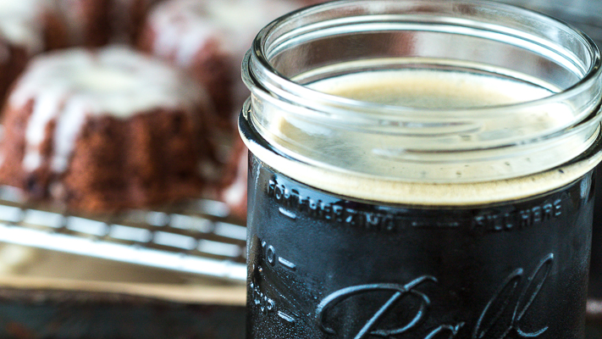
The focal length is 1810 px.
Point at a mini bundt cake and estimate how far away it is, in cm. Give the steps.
Location: (103, 131)
Edge pixels: (2, 130), (209, 131)
Size in pixels = sqrt((209 - 2)^2 + (131 - 130)^2) = 207 px
Actual size: about 7.1 cm
Distance from the camera = focal length * actual size / size in pixels = 1810 * 7.1 / 207 = 62.1 cm
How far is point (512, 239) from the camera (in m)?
0.405
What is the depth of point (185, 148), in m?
0.629
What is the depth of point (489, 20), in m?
0.443
